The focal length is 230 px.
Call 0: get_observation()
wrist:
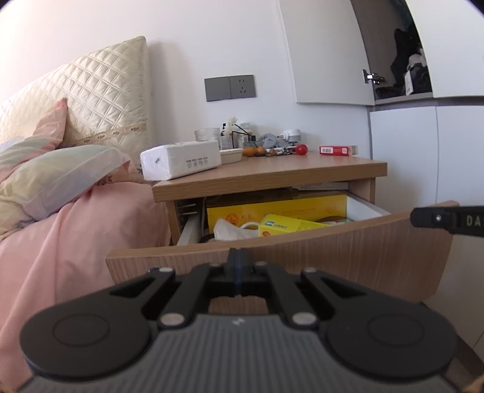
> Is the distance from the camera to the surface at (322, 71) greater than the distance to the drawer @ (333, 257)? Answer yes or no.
Yes
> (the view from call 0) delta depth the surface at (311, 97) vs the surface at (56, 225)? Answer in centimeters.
49.0 cm
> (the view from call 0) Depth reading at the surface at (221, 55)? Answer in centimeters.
66.9 cm
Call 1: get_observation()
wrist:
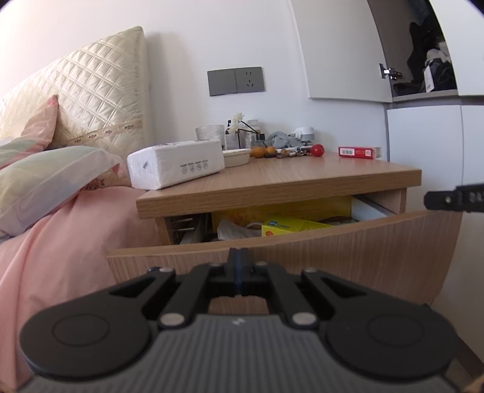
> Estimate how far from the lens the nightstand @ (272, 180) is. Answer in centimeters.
25.8 cm
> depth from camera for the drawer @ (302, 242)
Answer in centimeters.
15.9 cm
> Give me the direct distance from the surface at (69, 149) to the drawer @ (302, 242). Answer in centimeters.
42.4 cm
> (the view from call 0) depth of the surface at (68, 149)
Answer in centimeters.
35.5 cm
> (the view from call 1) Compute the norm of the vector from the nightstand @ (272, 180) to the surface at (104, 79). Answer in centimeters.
56.5 cm
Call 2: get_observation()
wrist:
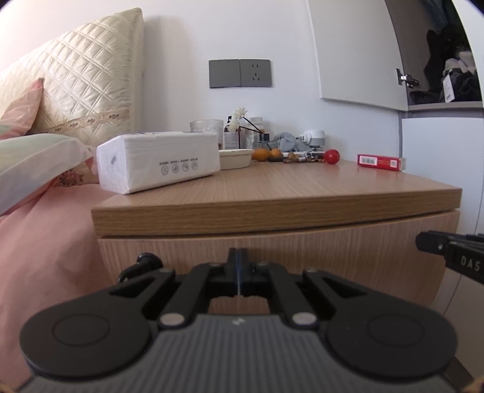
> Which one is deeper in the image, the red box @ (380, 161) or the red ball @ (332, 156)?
The red ball
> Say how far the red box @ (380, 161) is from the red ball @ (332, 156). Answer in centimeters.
9.6 cm
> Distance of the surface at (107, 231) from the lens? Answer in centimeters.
16.3 cm
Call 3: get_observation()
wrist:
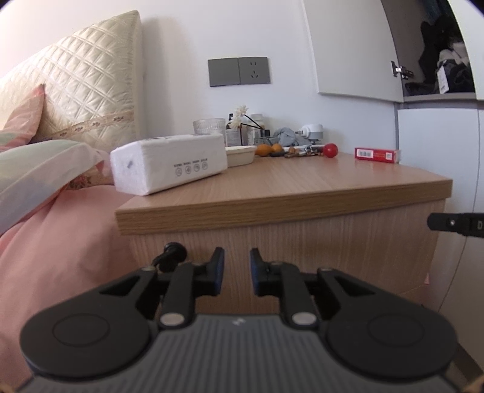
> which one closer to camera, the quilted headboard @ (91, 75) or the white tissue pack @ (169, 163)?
The white tissue pack
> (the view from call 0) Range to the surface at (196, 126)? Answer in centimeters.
72.8 cm
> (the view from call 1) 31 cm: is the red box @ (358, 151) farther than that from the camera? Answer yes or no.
Yes
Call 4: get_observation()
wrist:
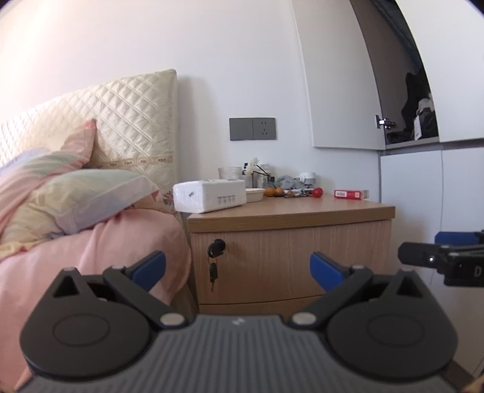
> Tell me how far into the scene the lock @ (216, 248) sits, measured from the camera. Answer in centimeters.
35.5 cm
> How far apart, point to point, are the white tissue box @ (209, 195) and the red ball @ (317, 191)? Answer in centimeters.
33.3 cm
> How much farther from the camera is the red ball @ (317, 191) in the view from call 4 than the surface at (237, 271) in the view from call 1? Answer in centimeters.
49.6 cm
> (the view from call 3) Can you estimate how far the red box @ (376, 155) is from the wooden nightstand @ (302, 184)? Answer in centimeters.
23.4 cm
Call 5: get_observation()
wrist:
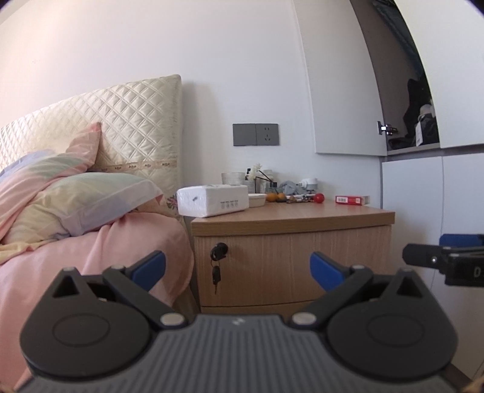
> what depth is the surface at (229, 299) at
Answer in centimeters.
39.1 cm
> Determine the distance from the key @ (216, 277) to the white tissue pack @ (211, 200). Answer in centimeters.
14.1 cm
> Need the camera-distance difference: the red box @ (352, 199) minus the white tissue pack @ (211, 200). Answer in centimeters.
11.2 cm
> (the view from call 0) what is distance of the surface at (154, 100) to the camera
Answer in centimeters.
68.7 cm
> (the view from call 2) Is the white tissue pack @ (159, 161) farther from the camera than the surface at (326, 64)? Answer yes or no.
No
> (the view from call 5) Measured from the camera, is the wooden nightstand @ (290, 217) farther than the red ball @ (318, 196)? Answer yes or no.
No
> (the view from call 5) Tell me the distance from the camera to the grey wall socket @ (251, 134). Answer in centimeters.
81.2 cm
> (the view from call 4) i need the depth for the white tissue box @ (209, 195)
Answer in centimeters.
41.1 cm
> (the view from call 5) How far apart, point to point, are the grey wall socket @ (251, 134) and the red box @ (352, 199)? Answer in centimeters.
44.8 cm
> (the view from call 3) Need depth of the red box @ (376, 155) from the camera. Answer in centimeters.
34.3 cm
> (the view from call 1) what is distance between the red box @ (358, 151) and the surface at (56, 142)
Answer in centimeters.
79.9 cm
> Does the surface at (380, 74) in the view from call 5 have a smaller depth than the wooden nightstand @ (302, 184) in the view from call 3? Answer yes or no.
No
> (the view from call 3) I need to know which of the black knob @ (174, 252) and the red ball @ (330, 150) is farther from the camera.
The red ball
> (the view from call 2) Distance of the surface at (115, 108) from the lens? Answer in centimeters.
42.5 cm
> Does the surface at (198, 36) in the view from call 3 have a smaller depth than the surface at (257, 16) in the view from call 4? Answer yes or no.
Yes
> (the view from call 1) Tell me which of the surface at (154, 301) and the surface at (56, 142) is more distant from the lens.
The surface at (56, 142)
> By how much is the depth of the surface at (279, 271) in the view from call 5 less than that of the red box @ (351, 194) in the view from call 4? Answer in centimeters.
13.1 cm
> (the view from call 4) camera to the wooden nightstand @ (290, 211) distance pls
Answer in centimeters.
38.6 cm
